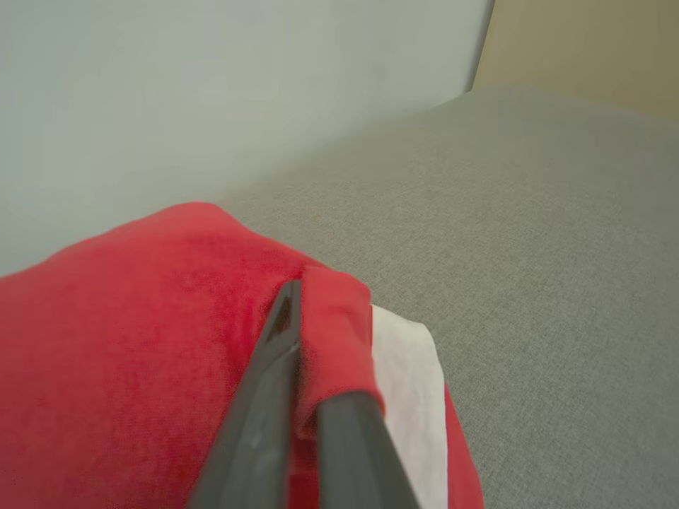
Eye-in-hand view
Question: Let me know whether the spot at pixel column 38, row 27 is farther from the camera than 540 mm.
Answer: no

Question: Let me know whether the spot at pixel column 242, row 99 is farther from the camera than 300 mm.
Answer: yes

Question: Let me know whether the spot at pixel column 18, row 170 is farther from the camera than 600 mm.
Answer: no

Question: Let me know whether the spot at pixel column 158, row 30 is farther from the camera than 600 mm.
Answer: no

